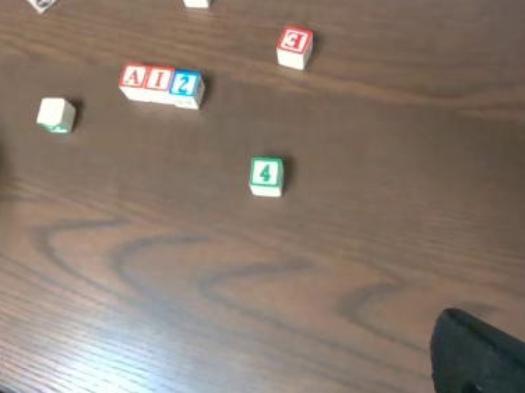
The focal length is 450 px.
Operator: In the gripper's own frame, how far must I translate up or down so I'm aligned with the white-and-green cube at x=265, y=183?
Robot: In the gripper frame, the vertical correction needed to align with the white-and-green cube at x=265, y=183 is 11.3 cm down.
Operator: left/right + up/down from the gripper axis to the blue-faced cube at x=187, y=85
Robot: To line the gripper up with the blue-faced cube at x=187, y=85 in its own frame, it should move 2.0 cm to the left and 3.9 cm down.
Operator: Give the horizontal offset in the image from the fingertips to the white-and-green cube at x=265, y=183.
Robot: 5.8 cm to the right to line up with the white-and-green cube at x=265, y=183.
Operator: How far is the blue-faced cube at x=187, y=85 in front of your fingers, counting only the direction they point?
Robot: Approximately 41.6 cm.
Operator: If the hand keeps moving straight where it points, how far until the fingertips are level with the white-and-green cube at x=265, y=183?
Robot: Still 32.6 cm.
